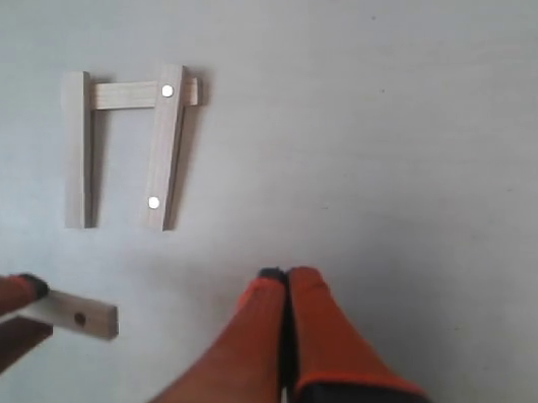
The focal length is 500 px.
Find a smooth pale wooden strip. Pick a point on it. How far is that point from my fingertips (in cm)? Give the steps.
Where the fingertips would meet: pixel (288, 305), depth ≈ 12.0 cm
Smooth pale wooden strip: pixel (76, 96), depth ≈ 34.9 cm
Ahead = object depth - fingertip depth = 34.9 - 12.0 = 22.9 cm
Right of the fingertips ≈ -14.8 cm
Down from the fingertips ≈ -8.4 cm
Total distance = √(ahead² + right² + down²) = √(22.9² + (-14.8)² + (-8.4)²) = 28.5 cm
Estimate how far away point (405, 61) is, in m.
0.29
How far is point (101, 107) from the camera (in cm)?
34.9
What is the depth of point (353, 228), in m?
0.29
